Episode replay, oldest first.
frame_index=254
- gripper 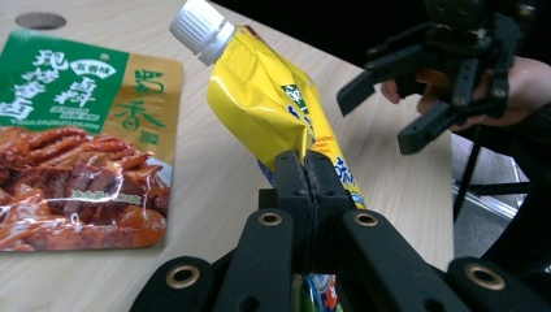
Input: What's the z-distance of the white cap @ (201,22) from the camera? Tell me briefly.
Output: Roughly 13.5 centimeters.
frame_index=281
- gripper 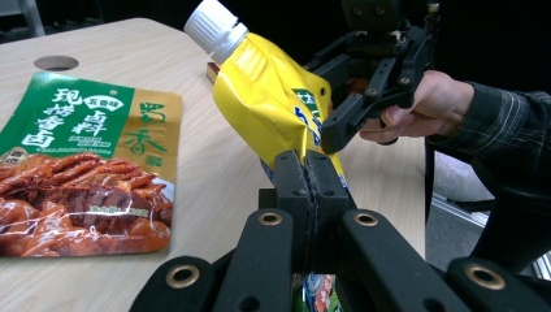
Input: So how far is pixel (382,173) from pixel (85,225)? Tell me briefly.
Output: About 31.9 centimeters apart.
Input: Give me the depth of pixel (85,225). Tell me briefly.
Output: Approximately 21.3 centimeters.
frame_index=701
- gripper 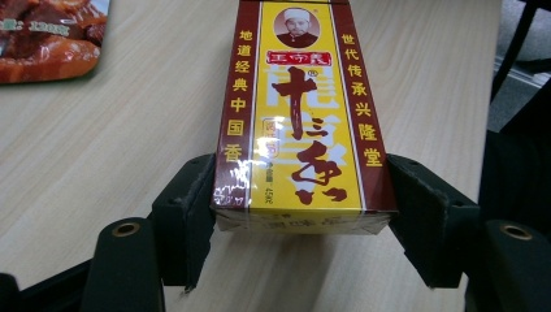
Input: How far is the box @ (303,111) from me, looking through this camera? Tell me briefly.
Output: 9.1 centimeters, roughly.
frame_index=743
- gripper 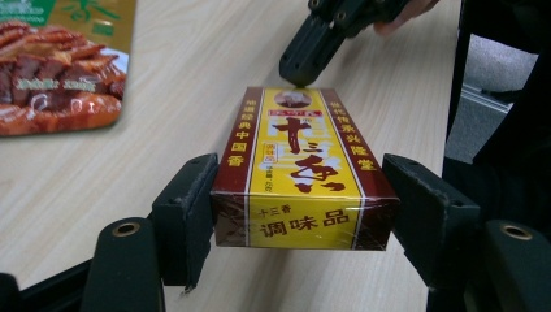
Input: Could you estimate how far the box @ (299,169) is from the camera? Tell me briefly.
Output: Estimated at 8.3 centimeters.
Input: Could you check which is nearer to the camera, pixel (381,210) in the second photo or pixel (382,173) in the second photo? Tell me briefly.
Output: The closer one is pixel (381,210) in the second photo.
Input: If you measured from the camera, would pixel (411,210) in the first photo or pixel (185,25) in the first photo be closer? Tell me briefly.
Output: Closer: pixel (185,25) in the first photo
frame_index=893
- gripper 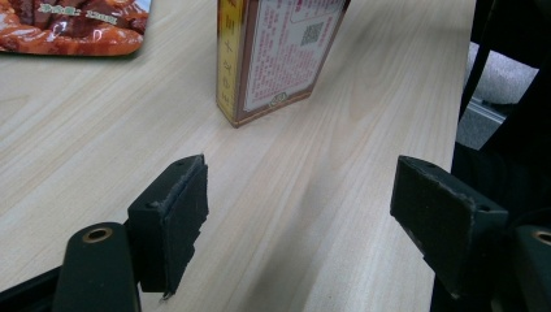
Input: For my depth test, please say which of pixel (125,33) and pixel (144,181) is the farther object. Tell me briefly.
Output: Pixel (125,33) lies farther out.
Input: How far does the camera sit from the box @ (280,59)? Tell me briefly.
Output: It's 14.3 centimeters away.
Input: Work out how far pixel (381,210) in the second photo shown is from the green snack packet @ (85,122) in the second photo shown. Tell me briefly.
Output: Just about 33.2 centimeters.
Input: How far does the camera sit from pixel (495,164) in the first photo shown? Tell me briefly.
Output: 141.3 centimeters.
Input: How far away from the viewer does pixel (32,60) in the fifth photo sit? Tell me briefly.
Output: Looks like 16.8 centimeters.
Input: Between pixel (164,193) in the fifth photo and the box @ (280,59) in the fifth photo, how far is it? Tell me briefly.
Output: Somewhere around 9.8 centimeters.
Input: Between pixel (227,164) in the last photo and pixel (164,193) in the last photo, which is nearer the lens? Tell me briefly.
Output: Pixel (164,193) in the last photo is nearer.
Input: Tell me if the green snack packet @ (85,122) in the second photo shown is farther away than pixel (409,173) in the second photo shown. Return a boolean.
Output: False
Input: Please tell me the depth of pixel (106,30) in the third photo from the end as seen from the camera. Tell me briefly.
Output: 16.9 centimeters from the camera.
